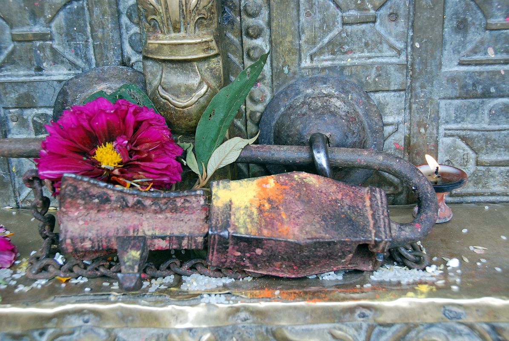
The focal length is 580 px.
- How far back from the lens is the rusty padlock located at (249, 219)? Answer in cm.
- Approximately 32.5 centimetres
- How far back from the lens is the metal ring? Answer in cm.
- Approximately 36.4 centimetres
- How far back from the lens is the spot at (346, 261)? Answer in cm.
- Approximately 33.2 centimetres
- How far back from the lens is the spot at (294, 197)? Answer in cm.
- Approximately 33.2 centimetres
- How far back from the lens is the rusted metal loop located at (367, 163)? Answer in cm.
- Approximately 37.2 centimetres
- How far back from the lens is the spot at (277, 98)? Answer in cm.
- Approximately 44.4 centimetres
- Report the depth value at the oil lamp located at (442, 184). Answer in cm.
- Approximately 39.4 centimetres
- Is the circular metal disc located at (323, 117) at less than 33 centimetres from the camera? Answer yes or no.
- No
